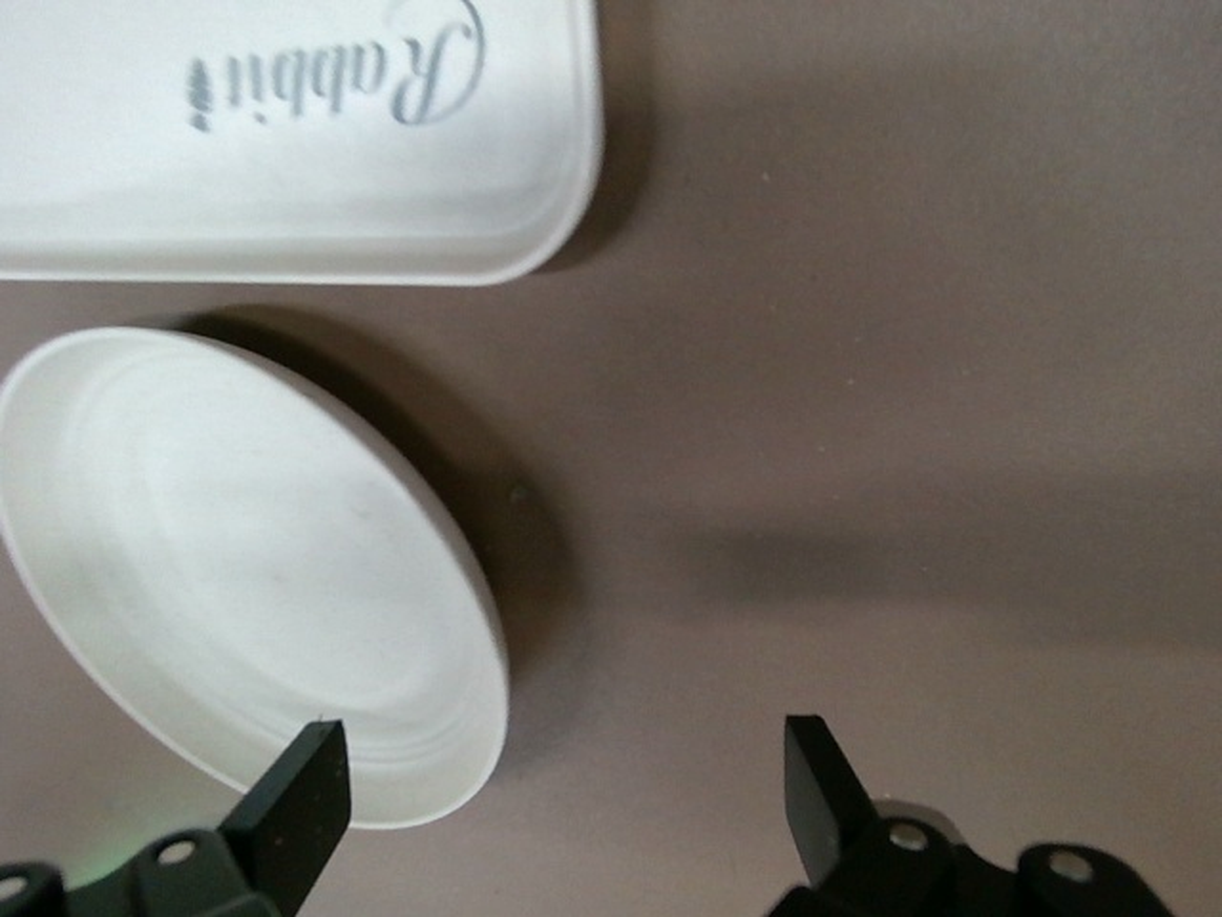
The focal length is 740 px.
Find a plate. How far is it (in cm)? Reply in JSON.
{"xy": [231, 554], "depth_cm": 27.1}
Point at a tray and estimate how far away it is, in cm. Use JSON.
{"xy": [289, 170], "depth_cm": 19.0}
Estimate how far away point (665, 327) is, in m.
0.183
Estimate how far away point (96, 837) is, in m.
0.448
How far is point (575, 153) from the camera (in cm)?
16.6
